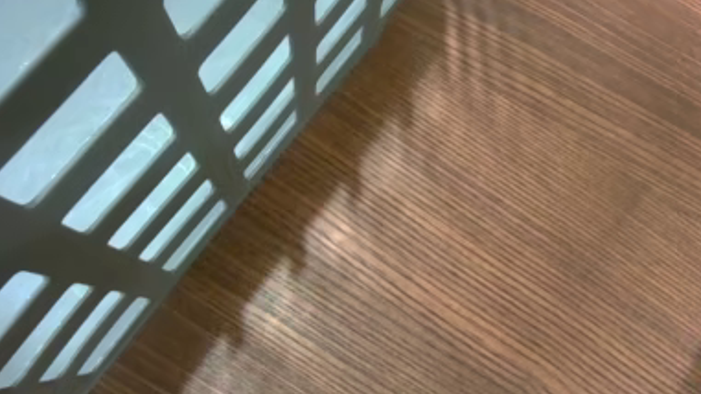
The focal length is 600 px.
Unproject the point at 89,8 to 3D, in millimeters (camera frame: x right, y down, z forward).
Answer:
(-36, -26, 92)

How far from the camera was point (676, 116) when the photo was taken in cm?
24.5

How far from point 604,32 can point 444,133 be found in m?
0.09

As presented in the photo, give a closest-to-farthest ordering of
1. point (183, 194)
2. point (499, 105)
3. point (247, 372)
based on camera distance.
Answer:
point (183, 194) → point (247, 372) → point (499, 105)

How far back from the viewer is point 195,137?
14.8cm

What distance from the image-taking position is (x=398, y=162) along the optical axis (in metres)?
0.24

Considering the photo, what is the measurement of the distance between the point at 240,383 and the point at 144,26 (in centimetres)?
15.2

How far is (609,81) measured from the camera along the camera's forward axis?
0.25 metres

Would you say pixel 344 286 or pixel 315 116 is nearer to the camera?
pixel 344 286

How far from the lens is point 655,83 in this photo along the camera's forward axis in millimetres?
250

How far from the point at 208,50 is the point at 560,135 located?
0.17 metres

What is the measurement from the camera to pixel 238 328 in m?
0.23

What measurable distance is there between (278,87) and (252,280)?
0.09 m

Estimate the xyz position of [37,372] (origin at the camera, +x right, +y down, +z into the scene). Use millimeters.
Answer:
(-78, 45, 160)

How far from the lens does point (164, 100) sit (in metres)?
0.12

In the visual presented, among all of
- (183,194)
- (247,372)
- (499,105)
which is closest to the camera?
(183,194)

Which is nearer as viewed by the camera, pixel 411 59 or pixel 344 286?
pixel 344 286

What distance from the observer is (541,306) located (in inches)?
8.82

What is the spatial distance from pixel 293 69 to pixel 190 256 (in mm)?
76

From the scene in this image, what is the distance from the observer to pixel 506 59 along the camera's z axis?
0.843 ft

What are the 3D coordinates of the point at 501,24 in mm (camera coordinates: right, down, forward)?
(67, -76, 262)

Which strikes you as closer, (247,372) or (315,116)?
(247,372)

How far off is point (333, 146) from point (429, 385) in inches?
4.03
